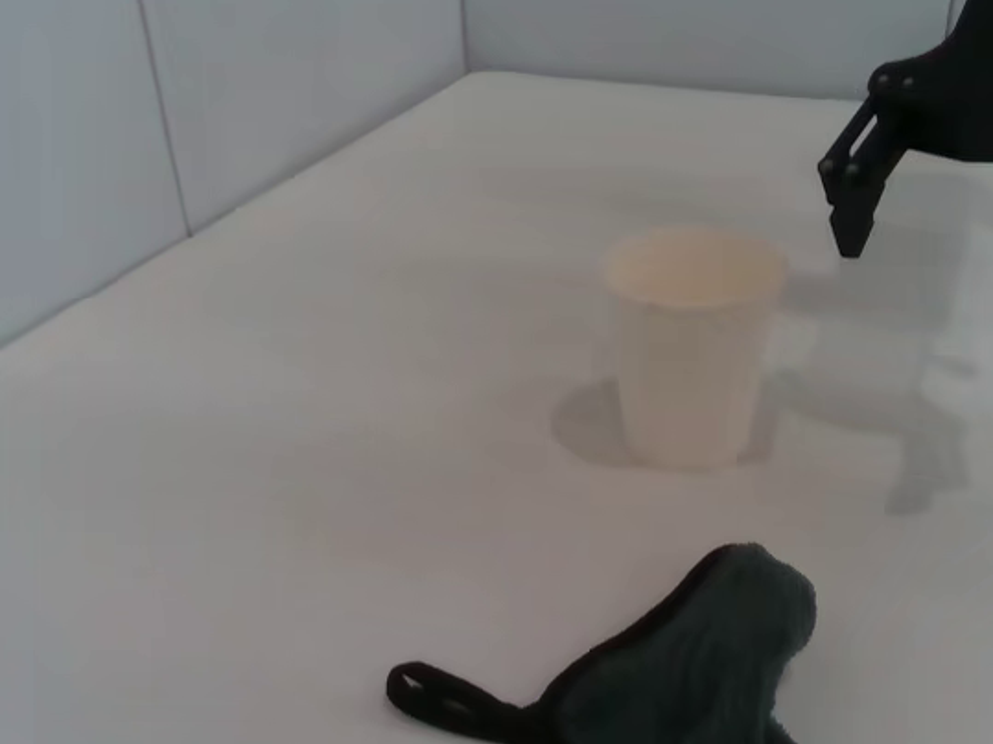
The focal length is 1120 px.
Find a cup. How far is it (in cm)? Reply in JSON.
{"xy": [699, 339], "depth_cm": 41.3}
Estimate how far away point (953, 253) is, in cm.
62.9
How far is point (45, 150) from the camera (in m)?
0.534
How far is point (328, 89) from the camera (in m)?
0.747
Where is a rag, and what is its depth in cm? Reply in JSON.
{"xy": [682, 720], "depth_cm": 32.4}
